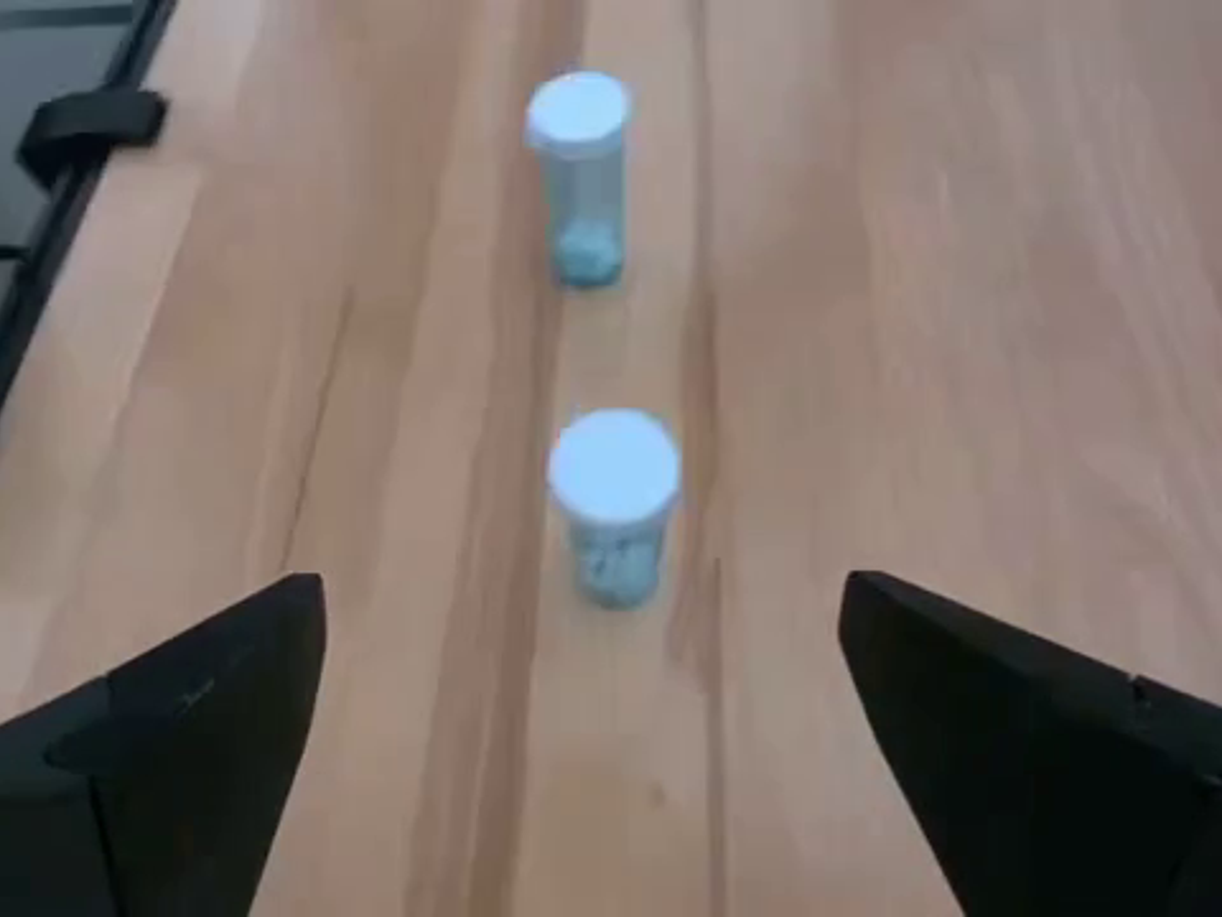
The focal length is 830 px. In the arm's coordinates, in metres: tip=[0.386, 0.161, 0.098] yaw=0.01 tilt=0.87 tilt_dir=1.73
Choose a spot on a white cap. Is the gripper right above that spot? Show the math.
White cap: pixel (581, 103)
Where the gripper would land: (615, 742)
Offset right in the image: about 0.002 m
Offset up in the image: about 0.148 m
Image right, in the arm's axes = (cos(yaw), sin(yaw)) = (cos(0.01), sin(0.01)) = (1.000, 0.010)
Image up, in the arm's axes = (-sin(yaw), cos(yaw)) = (-0.010, 1.000)
Move = offset right * image right + offset up * image up = 0.002 * (1.000, 0.010) + 0.148 * (-0.010, 1.000) = (0.001, 0.148) m
Goal = tip + move = (0.386, 0.161) + (0.001, 0.148) = (0.387, 0.309) m
Distance to move = sqrt(0.001^2 + 0.148^2) = 0.148 m
Lined up (within 0.02 m)? 0.148 >= 0.02, so no
